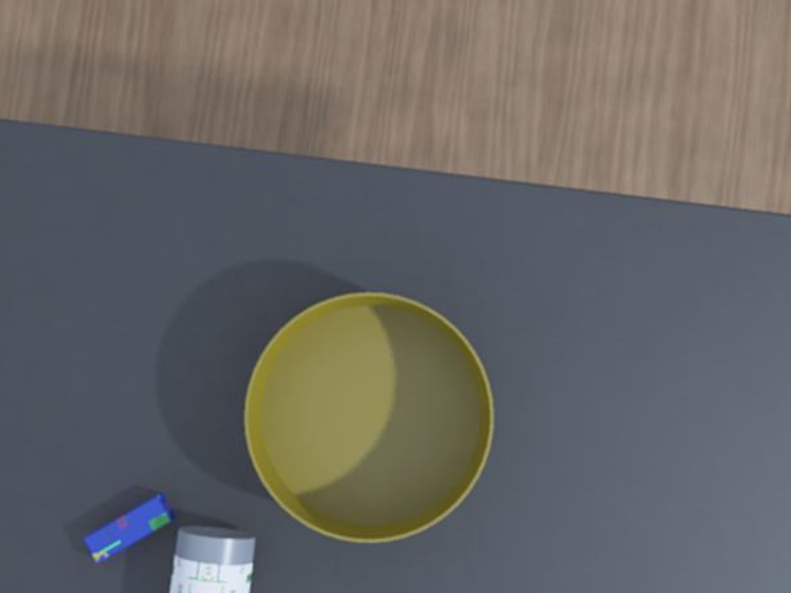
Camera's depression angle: 85 deg
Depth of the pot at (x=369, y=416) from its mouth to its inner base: 59 mm
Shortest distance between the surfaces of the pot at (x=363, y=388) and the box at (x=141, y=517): 66 mm
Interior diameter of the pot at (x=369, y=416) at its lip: 137 mm
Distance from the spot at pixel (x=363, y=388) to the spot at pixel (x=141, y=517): 154 mm
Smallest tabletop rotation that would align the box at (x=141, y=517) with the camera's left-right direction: 30 deg
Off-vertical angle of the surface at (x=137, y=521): 90 deg
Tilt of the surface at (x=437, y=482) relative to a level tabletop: 0 deg
